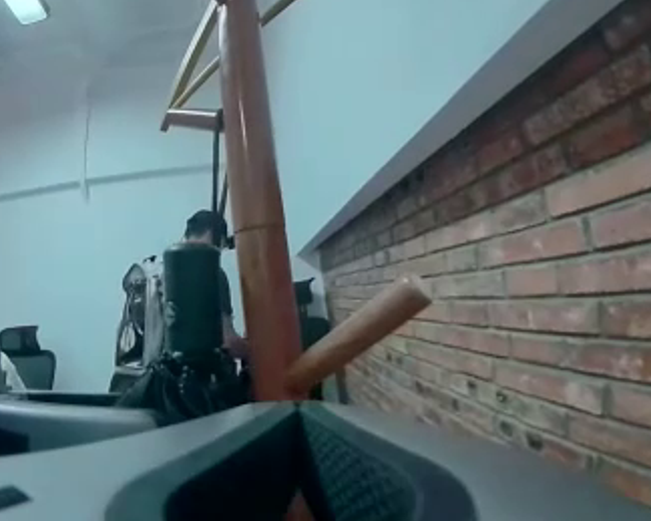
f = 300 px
Between the surface at (254, 264) and the short peg at pixel (358, 324), which is at greater depth? Reply in plain English. The surface at (254, 264) is farther.
Distance to the surface at (380, 399) exceeds distance to the surface at (207, 397) by how much? Reply in plain English. It's 102.8 cm farther away.
Checking: how far is the surface at (79, 218) from the short peg at pixel (358, 324)? Reply in plain English. 233.9 cm or so.
Which one is more distant from the lens: the surface at (169, 186) or the surface at (497, 83)? Reply in plain English. The surface at (169, 186) sits farther back.
The surface at (503, 81) or the surface at (79, 218), farther from camera? Reply in plain English. The surface at (79, 218) sits farther back.
